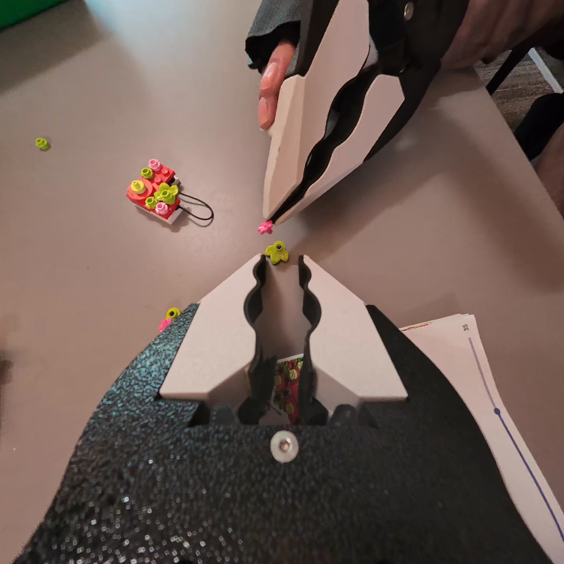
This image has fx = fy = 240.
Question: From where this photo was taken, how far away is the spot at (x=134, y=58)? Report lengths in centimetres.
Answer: Its depth is about 20.9 cm.

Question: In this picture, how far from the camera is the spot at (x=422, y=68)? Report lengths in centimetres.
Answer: About 13.2 cm from the camera.

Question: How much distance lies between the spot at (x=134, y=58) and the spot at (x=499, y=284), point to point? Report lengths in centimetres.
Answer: Straight line: 33.9 cm.

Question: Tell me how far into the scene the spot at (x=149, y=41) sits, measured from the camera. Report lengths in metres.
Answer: Looks like 0.216 m.

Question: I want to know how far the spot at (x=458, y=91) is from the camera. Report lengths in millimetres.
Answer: Around 199 mm.

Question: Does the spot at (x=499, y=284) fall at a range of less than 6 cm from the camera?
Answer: No.

